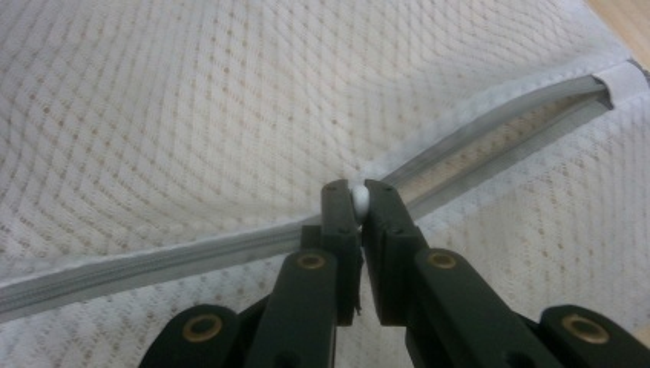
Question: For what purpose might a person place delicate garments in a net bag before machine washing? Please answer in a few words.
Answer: To protect them from damage

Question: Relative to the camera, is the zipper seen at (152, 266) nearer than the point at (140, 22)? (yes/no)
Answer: yes

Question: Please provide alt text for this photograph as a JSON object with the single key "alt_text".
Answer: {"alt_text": "A dark robotic gripper holds a small white piece at the partly open zipper of a white mesh bag."}

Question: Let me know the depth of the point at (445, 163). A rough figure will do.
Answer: ~14 cm

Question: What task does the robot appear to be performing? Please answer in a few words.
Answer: Operating a bag's zipper

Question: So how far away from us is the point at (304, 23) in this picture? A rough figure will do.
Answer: ~15 cm

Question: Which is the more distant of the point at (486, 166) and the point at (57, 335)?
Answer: the point at (486, 166)

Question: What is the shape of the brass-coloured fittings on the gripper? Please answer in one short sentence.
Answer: The brass-coloured fittings are round.

